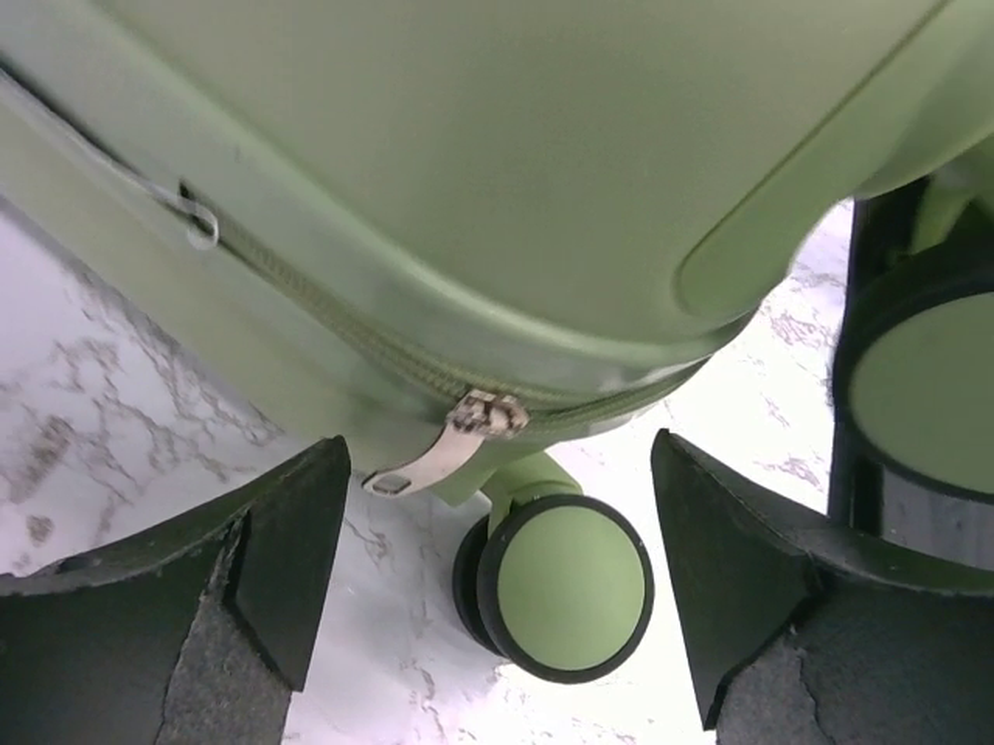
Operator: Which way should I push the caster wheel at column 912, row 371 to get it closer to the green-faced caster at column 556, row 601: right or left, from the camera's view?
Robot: left
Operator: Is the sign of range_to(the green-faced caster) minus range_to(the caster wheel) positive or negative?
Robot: positive
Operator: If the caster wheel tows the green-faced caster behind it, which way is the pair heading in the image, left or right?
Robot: right
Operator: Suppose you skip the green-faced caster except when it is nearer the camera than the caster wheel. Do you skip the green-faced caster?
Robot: yes
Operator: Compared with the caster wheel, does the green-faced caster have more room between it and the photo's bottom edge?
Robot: no
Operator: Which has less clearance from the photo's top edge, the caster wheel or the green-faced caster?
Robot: the caster wheel
